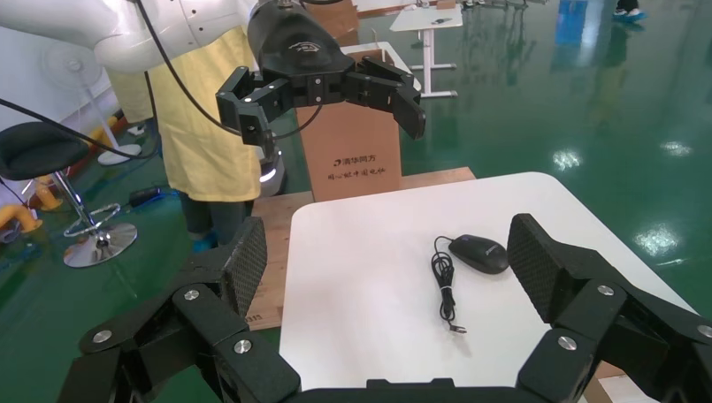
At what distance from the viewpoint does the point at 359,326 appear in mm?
566

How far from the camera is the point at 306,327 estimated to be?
573 mm

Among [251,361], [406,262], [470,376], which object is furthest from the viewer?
[406,262]

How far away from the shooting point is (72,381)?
0.076 metres

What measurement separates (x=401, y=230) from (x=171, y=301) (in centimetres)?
65.1

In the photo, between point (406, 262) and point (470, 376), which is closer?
point (470, 376)

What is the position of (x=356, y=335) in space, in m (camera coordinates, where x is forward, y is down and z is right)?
(0.553, 0.193, 0.002)

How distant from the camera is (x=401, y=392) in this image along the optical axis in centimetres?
6.8

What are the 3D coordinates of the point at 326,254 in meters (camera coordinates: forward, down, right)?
(0.696, 0.097, -0.052)

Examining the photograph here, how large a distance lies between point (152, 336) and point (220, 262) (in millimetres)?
27

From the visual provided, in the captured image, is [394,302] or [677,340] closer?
[677,340]

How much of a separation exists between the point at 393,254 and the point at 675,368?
59.7cm

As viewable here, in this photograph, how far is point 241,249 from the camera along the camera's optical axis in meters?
0.124

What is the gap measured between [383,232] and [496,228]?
212 mm

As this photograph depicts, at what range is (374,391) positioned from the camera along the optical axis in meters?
0.068

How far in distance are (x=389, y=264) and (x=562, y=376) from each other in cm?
59.7

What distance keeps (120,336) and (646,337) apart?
0.405 ft

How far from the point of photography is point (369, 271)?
654 millimetres

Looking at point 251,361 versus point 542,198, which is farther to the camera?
point 542,198

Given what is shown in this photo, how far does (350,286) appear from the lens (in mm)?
630

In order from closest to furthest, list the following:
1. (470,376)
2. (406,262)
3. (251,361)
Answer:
1. (251,361)
2. (470,376)
3. (406,262)

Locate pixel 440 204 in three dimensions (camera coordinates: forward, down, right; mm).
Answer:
(791, 7, 175)

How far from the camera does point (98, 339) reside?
0.087 metres
